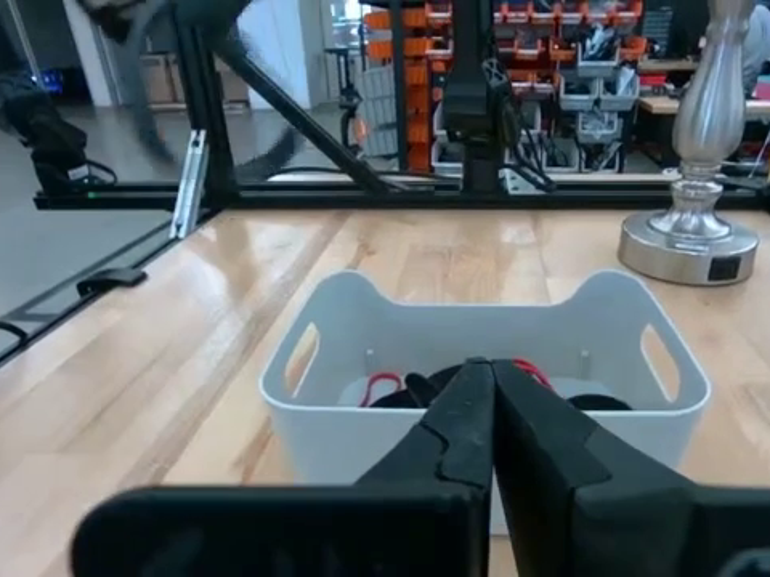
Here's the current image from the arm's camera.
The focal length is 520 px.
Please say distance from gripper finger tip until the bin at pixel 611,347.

0.219 m.

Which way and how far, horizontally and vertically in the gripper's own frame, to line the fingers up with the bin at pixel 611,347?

0.092 m right and 0.084 m down.

